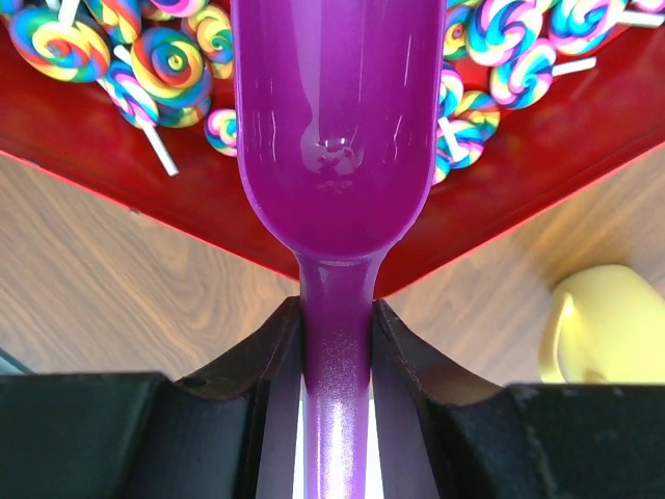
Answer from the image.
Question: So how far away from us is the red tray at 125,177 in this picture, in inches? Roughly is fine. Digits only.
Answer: 6

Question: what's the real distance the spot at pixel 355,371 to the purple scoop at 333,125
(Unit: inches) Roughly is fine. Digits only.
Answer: 3

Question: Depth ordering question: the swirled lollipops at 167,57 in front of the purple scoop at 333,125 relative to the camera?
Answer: no

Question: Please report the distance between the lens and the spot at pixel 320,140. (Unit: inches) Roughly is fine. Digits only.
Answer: 4

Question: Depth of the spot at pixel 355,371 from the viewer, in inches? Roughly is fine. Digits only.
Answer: 5

